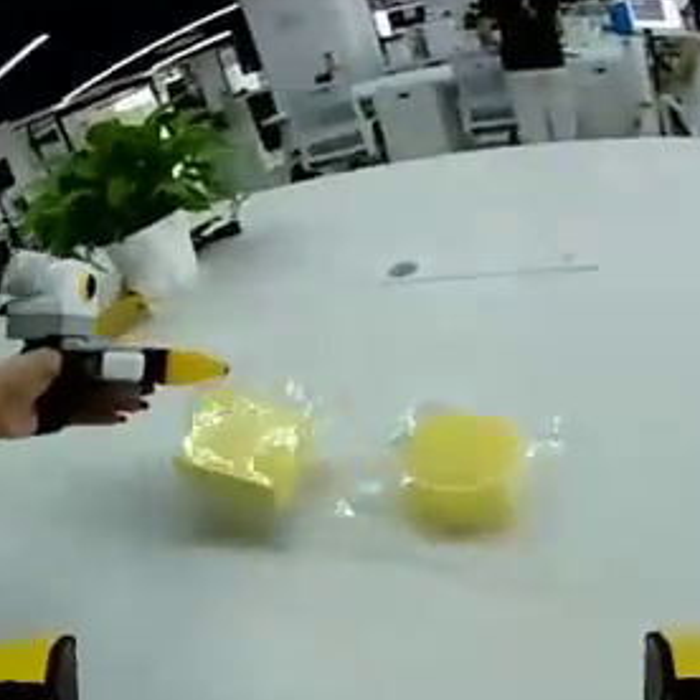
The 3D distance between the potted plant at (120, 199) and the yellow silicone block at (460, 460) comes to 63.2 cm.
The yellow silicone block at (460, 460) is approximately 7.7 cm in width.
